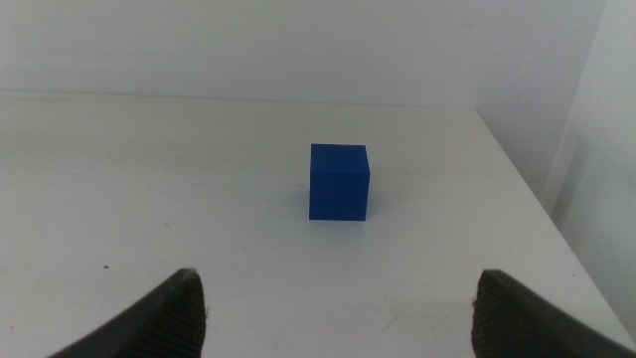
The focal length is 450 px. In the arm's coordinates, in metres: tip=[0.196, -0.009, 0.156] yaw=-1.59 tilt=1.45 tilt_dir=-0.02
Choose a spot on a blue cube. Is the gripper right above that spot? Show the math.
Blue cube: pixel (341, 173)
Going straight down, the gripper lands: below the picture
Error right in the picture ≈ 0.015 m
Error up in the picture ≈ 0.245 m
Picture right, in the arm's axes = (cos(yaw), sin(yaw)) = (cos(-1.59), sin(-1.59)) = (-0.019, -1.000)
Picture up, in the arm's axes = (-sin(yaw), cos(yaw)) = (1.000, -0.019)
Move = error right × picture right + error up × picture up = 0.015 × (-0.019, -1.000) + 0.245 × (1.000, -0.019) = (0.245, -0.020) m
New position = tip + move = (0.196, -0.009) + (0.245, -0.020) = (0.441, -0.029) m
Distance to move = √(0.245² + (-0.020)²) = 0.246 m
Lined up (within 0.02 m)? 0.246 ≥ 0.02, so no
